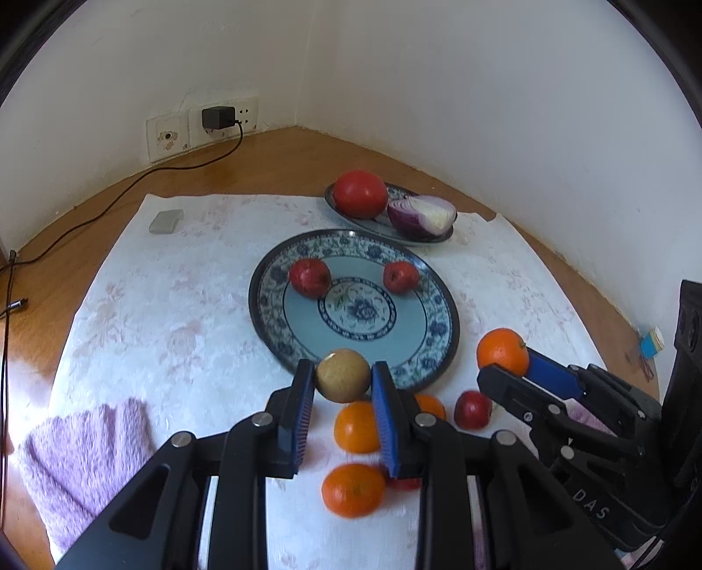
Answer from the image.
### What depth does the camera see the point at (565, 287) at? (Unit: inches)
Maybe 14.2 inches.

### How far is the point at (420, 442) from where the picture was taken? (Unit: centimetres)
Around 7.1 centimetres.

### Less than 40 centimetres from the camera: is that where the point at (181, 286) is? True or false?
true

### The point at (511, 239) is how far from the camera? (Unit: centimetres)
The depth is 37.8 centimetres.

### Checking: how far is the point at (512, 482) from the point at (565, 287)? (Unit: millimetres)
About 489 millimetres, straight-line.

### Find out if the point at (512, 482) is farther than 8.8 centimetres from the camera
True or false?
false

